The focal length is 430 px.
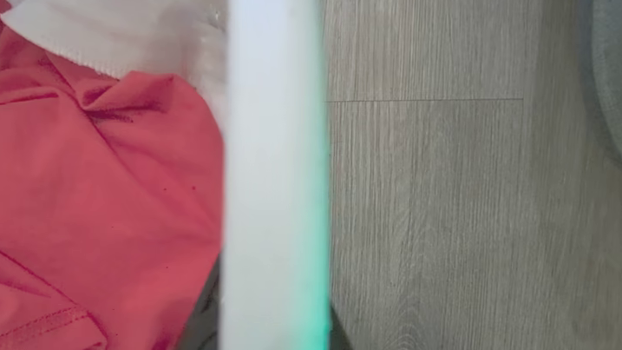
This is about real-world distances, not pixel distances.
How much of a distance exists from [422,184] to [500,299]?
0.380ft

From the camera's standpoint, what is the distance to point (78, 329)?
14.6 cm

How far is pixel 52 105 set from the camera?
0.518ft

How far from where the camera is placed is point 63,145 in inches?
5.97

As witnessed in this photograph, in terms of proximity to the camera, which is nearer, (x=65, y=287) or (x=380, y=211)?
(x=65, y=287)

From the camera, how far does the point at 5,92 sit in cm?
16.2

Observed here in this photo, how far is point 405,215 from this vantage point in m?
0.380

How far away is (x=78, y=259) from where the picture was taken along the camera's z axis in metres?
0.150

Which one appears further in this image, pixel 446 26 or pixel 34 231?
pixel 446 26

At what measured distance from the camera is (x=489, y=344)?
0.382 m

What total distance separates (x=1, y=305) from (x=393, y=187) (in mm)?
302

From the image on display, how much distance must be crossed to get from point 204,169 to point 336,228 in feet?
0.767

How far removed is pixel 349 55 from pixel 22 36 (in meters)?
0.268

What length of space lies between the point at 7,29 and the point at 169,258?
0.381 feet

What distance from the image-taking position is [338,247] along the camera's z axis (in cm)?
38.4

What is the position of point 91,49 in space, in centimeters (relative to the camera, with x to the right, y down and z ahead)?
(-8.5, -4.9, 15.8)

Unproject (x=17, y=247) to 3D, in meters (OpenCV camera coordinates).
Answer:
(-0.108, 0.027, 0.147)

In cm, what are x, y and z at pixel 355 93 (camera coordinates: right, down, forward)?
(3.7, -7.0, 37.4)

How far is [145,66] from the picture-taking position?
16.6 centimetres

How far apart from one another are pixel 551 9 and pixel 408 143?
0.500ft

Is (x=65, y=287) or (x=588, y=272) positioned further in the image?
(x=588, y=272)
